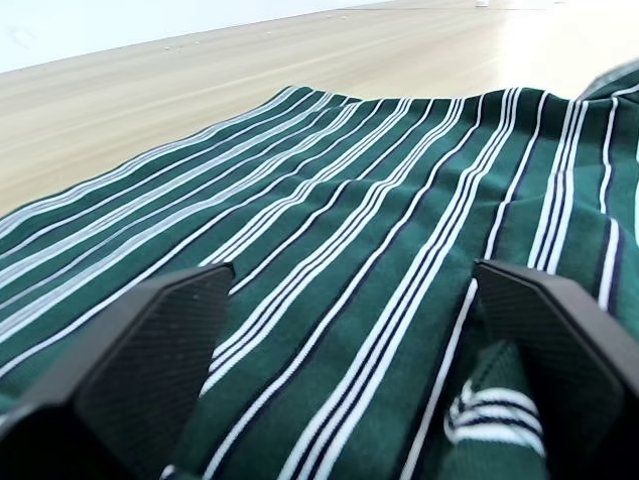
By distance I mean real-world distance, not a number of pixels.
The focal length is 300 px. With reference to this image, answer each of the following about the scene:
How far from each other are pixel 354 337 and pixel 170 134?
26.8cm

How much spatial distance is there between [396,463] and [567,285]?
0.054 meters

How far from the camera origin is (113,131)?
0.290m

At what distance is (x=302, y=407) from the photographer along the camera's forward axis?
74 mm

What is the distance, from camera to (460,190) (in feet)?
0.512

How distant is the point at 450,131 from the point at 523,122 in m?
0.045

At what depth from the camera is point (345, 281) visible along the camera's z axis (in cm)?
10.5

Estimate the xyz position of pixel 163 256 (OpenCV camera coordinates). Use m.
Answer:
(-0.069, 0.008, 0.137)

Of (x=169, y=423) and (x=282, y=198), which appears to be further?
(x=282, y=198)

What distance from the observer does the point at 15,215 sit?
19.4 centimetres

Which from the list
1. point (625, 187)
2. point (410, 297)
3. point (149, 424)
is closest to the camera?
point (149, 424)

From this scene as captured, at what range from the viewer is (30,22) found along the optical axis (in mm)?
508

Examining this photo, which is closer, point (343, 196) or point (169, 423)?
point (169, 423)

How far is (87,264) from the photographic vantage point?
0.134 meters

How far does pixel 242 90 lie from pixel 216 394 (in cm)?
35.8

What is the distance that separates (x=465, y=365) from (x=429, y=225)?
0.215 feet

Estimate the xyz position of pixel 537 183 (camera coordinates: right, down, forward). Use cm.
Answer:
(10.9, -2.8, 15.3)

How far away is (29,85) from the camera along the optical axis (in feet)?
1.455

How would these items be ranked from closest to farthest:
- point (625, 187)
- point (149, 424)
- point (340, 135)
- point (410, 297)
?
point (149, 424) < point (410, 297) < point (625, 187) < point (340, 135)

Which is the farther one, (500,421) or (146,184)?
(146,184)

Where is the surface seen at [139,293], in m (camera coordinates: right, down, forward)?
(-0.038, 0.011, 0.064)

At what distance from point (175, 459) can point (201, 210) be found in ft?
0.398

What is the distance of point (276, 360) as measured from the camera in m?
0.085
